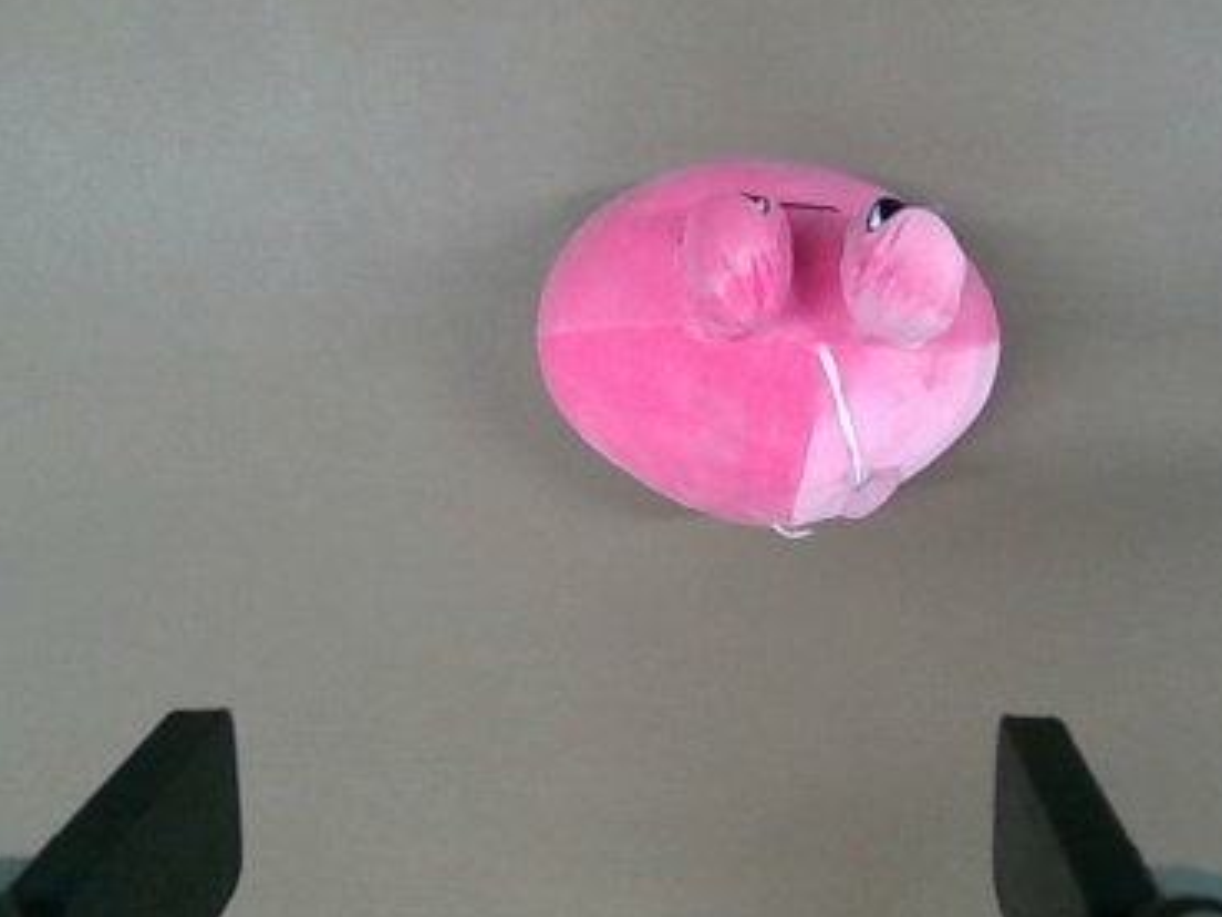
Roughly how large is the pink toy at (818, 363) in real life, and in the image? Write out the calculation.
True size ≈ 17.4 cm
Endpoints: (568, 245), (961, 431)
Size in pixels = sqrt((961 - 568)^2 + (431 - 245)^2) = 435 px
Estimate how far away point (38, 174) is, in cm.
60.0
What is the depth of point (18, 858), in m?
0.619
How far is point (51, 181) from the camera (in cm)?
60.0
